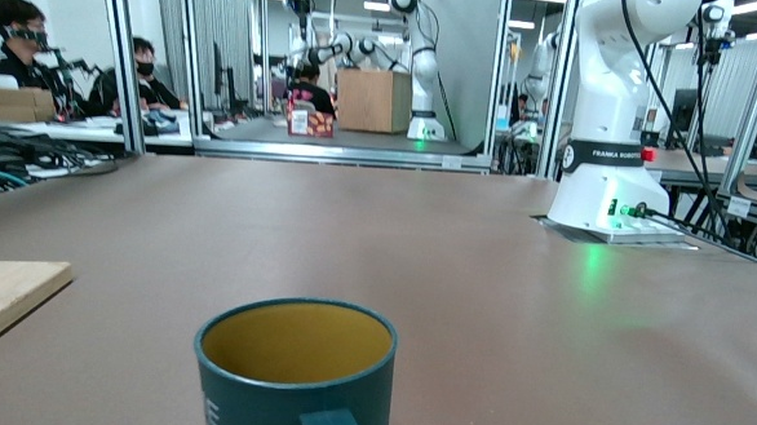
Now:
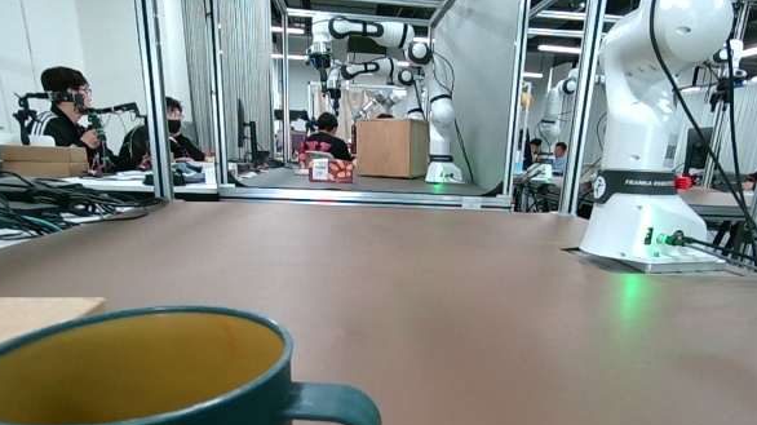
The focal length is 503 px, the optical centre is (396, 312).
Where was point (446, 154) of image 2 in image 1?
[428, 109]
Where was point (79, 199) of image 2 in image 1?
[45, 151]
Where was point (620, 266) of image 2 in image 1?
[584, 236]
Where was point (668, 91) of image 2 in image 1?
[639, 61]
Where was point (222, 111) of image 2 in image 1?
[196, 57]
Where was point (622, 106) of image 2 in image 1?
[593, 75]
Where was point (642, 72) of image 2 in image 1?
[614, 42]
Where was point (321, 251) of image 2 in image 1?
[292, 213]
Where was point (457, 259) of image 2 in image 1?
[427, 224]
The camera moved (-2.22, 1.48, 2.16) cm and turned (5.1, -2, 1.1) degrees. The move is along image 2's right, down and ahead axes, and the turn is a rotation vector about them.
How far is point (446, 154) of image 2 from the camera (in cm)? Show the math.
Match in image 1: (428, 109)
Lens distortion: small
Corrected for the turn = (428, 109) rotated by (-5.1, 2, -1.1) degrees = (441, 158)
Disparity in x = 441 - 446 = -5 px, too small to triangulate
Estimated depth ≈ 260.4 cm
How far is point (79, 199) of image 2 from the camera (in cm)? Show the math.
Match in image 1: (45, 151)
Lens distortion: small
Corrected for the turn = (45, 151) rotated by (-5.1, 2, -1.1) degrees = (76, 208)
Disparity in y = 208 - 199 = 9 px, too small to triangulate
Estimated depth ≈ 112.7 cm
